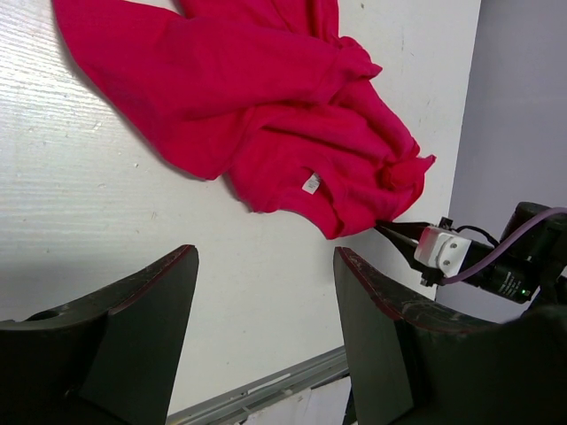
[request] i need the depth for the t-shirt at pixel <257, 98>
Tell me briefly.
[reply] 0.290 m.
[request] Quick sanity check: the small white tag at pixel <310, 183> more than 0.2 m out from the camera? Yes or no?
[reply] Yes.
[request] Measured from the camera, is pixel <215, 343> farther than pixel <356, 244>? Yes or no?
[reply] No.
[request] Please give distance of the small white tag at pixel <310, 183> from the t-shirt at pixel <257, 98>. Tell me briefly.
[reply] About 0.152 m, straight-line.
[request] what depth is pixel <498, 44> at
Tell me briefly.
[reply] Depth: 0.730 m.
